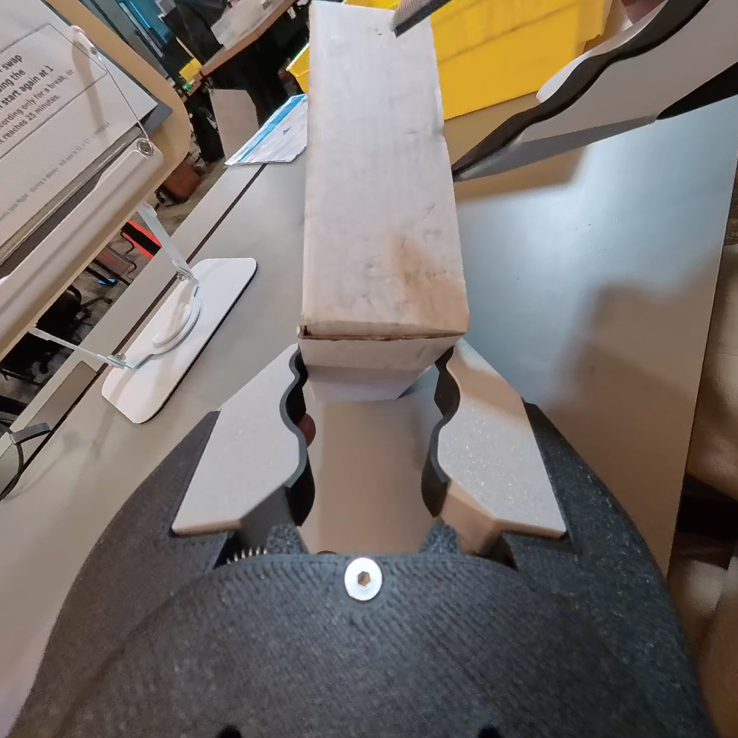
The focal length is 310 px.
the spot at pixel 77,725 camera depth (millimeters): 37
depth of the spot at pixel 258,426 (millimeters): 85
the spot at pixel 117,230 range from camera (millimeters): 261
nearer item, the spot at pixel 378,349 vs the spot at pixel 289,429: spot at pixel 289,429
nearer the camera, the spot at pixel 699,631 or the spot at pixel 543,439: spot at pixel 543,439
